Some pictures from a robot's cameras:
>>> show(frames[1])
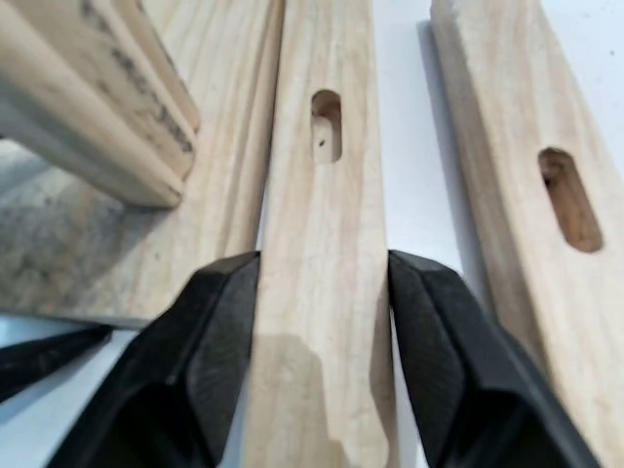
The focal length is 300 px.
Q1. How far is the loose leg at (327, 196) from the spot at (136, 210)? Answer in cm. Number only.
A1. 6.5

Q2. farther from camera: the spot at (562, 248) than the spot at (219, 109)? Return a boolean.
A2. false

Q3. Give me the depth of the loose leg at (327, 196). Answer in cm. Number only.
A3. 10.2

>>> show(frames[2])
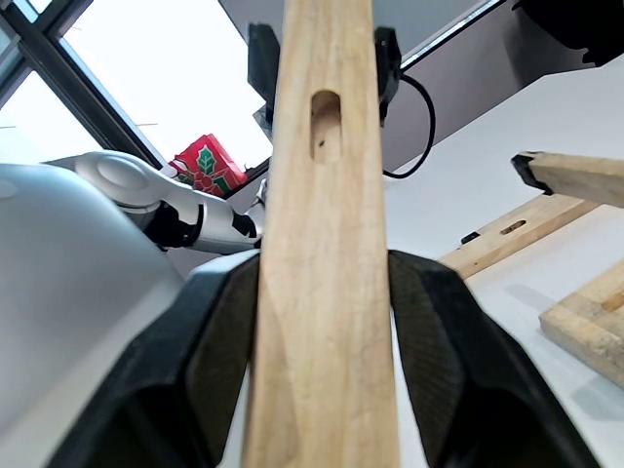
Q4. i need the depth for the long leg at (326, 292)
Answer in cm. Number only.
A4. 9.0

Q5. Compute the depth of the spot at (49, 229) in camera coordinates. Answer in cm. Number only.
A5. 16.8

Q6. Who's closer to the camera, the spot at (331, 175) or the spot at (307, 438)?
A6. spot at (307, 438)

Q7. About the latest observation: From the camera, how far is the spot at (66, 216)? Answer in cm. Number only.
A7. 17.9

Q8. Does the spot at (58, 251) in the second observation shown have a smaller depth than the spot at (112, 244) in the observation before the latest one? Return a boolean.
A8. false

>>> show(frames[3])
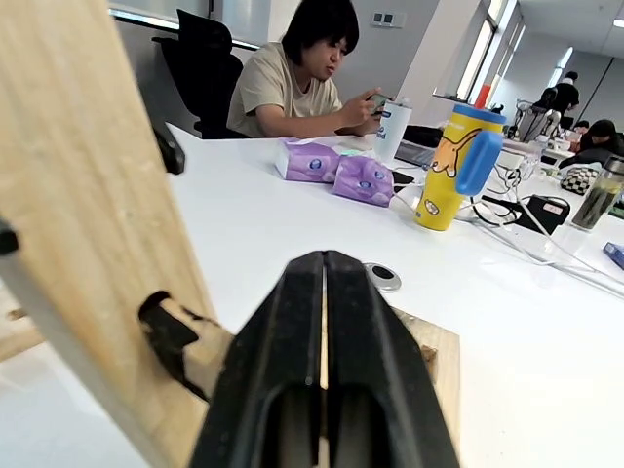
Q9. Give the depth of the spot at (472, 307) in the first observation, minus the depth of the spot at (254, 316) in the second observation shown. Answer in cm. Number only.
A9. -2.5

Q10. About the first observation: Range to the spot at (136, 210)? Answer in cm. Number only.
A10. 10.1

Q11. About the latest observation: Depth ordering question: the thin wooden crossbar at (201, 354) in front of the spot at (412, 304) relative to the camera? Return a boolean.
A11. true

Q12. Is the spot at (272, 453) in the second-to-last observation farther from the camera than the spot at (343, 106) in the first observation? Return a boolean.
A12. false

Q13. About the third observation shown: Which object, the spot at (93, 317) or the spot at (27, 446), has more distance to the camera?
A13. spot at (27, 446)

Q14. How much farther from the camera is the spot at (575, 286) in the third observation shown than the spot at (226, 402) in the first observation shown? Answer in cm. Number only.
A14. 29.3

